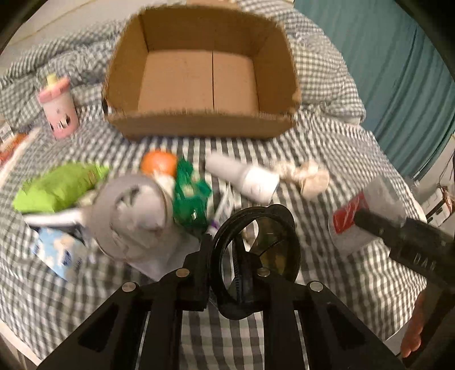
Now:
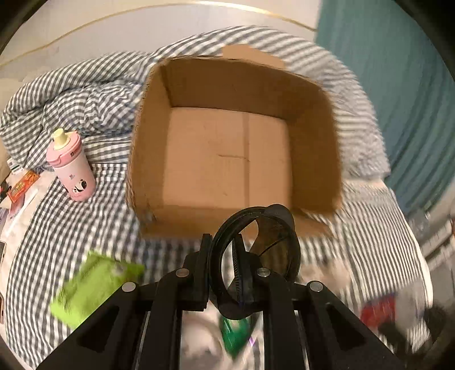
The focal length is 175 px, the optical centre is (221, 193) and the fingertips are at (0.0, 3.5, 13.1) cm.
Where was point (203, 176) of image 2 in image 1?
[174, 96]
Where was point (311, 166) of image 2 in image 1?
[271, 81]
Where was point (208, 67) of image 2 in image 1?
[176, 13]
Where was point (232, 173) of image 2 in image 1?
[201, 92]
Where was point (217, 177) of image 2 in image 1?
[187, 96]
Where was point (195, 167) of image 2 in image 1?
[167, 90]
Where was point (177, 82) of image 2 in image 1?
[152, 26]
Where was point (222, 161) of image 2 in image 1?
[192, 84]
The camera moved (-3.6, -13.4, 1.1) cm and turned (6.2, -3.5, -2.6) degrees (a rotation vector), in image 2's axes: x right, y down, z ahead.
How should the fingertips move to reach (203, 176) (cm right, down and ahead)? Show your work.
Match in image 1: (174, 96)
Lens distortion: too large to triangulate
Estimated depth: about 33.4 cm
Right of the camera: about -3.5 cm
Down from the camera: about -3.4 cm
From the fingertips = (right, down, depth) - fingertips = (-3.5, -3.4, 33.4) - (0.0, 3.5, 13.1) = (-3.5, -6.9, 20.3) cm
Between the fingers? no
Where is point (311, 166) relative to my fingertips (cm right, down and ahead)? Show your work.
Match in image 1: (271, 81)
Lens distortion: too large to triangulate
Estimated depth: about 29.0 cm
Right of the camera: about 16.5 cm
Down from the camera: about -5.1 cm
From the fingertips = (right, down, depth) - fingertips = (16.5, -5.1, 29.0) - (0.0, 3.5, 13.1) = (16.5, -8.6, 15.9) cm
Between the fingers? no
